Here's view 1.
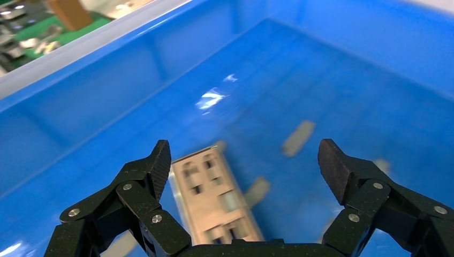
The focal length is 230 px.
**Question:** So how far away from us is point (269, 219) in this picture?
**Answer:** About 19.8 centimeters.

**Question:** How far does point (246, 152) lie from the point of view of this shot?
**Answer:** About 23.8 centimeters.

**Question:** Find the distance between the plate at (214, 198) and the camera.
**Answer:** About 20.2 centimeters.

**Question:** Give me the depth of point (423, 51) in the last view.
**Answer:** About 24.5 centimeters.

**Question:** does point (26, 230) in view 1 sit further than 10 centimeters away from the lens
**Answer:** Yes.

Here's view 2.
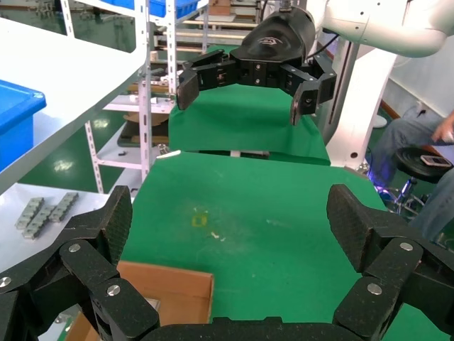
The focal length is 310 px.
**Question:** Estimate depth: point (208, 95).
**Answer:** About 137.2 centimeters.

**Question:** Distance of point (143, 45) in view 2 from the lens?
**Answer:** About 65.8 centimeters.

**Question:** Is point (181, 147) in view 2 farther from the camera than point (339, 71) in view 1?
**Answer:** Yes.

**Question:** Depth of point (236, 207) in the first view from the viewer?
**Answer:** About 19.5 centimeters.

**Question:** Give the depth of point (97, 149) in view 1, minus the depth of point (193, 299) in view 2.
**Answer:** -24.4 centimeters.

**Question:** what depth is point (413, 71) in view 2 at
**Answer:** About 332.2 centimeters.

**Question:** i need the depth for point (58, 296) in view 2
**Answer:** About 9.6 centimeters.

